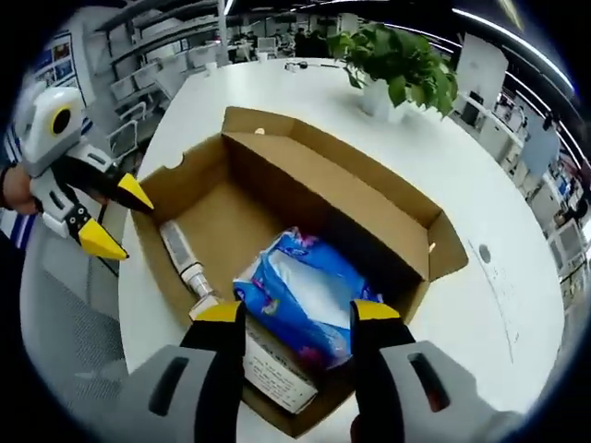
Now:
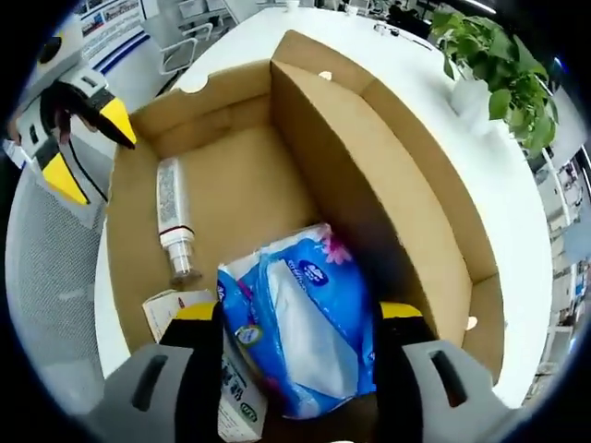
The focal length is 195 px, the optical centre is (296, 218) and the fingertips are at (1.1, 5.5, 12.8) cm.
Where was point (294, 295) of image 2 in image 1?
[291, 266]
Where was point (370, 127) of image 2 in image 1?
[301, 155]
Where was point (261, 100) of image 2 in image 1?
[222, 161]
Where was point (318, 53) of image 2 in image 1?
[252, 117]
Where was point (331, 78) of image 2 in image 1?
[264, 132]
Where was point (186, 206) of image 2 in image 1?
[193, 250]
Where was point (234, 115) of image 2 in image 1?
[206, 178]
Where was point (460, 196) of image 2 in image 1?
[385, 175]
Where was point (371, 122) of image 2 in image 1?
[301, 151]
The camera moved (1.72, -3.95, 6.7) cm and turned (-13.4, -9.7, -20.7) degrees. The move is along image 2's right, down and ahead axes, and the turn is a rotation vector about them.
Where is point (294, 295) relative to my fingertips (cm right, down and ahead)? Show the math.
In image 1: (291, 266)
Lens distortion: small
With the camera's turn undone = (291, 266) rotated by (13.4, 9.7, 20.7) degrees = (315, 222)
Parallax in y = 222 - 295 = -73 px
Pixels from centre = 222 - 218 = 4 px
Depth = (focal length * move down - pixels from centre * move ahead) / parallax = (195 * (-3.95) - 4 * 6.7) / (-73) = (-770.25 - 26.8) / (-73) = -797.05 / (-73) = 10.9 cm
Right of the camera ~ -0.1 cm
Down from the camera ~ 4.6 cm
From the fingertips = (right, down, depth) - fingertips = (-0.1, 4.6, 10.9) - (1.1, 5.5, 12.8) = (-1.2, -0.9, -1.9) cm
Would closing now pinch that exact spot? yes
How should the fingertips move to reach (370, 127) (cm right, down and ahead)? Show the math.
In image 1: (301, 155)
Lens distortion: too large to triangulate
Depth ~ 15.6 cm
Right of the camera ~ 6.8 cm
Down from the camera ~ -8.3 cm
From the fingertips = (right, down, depth) - fingertips = (6.8, -8.3, 15.6) - (1.1, 5.5, 12.8) = (5.7, -13.8, 2.8) cm
Would closing now pinch that exact spot? no
